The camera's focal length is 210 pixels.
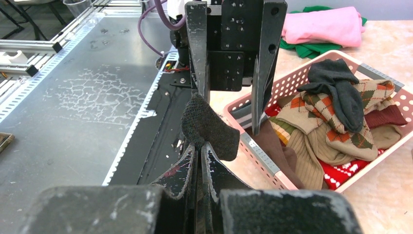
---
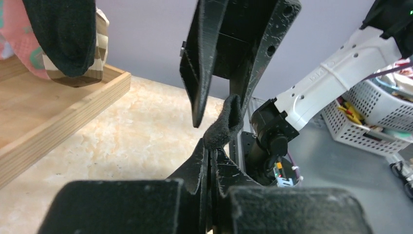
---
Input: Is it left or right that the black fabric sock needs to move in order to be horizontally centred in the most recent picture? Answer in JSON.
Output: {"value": "right"}
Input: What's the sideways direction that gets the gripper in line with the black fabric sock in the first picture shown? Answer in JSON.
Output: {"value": "right"}
